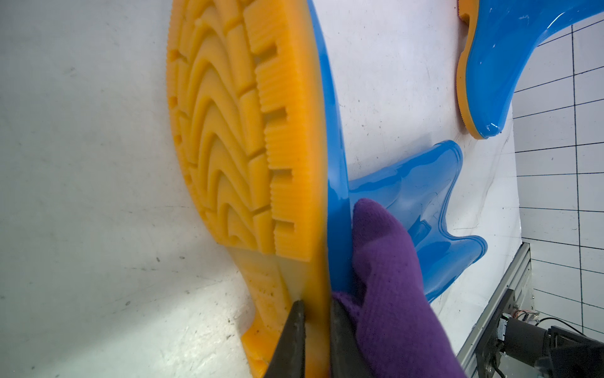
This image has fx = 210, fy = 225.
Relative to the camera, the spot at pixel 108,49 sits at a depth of 3.8 inches.
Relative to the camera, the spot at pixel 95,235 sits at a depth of 3.7 inches.
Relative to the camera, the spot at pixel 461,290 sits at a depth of 12.6 inches.
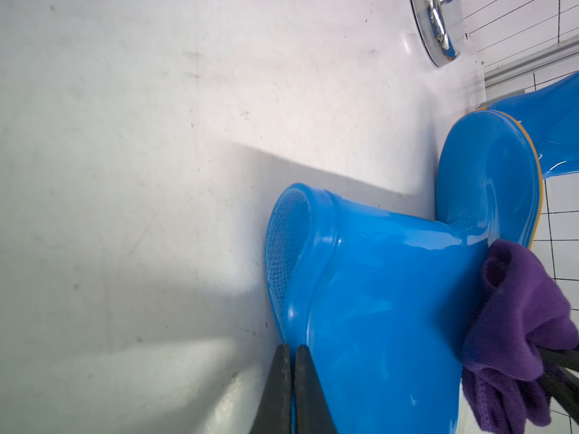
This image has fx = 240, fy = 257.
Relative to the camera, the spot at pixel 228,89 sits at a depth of 3.8 inches.
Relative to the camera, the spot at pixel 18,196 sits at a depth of 2.2 inches.
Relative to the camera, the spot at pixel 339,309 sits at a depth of 4.3 inches.
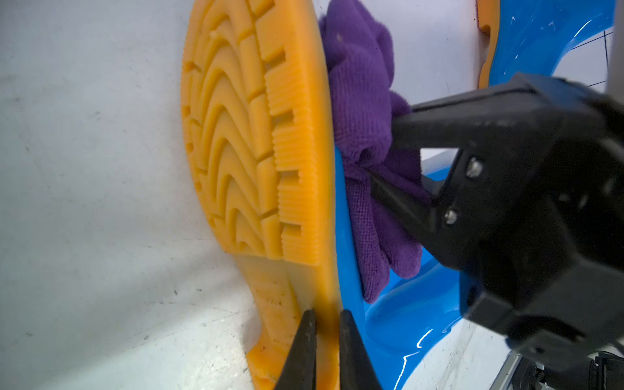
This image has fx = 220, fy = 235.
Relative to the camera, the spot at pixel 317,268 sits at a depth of 3.0 inches.
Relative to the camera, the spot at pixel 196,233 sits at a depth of 4.6 inches.
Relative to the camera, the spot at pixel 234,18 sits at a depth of 2.7 inches.
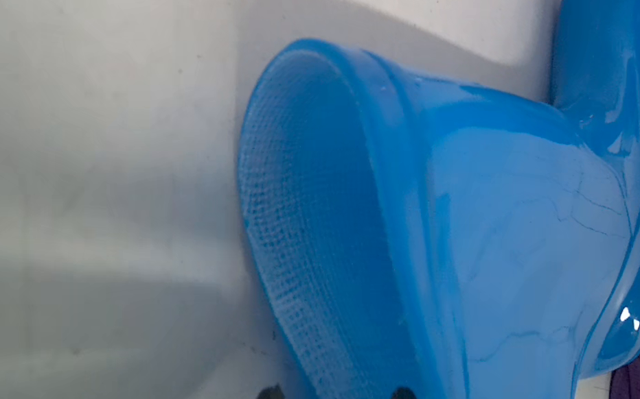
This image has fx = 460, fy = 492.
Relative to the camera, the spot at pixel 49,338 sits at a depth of 3.3 inches.
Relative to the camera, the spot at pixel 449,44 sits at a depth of 7.2 inches.
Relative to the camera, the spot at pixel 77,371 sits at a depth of 3.4 inches.
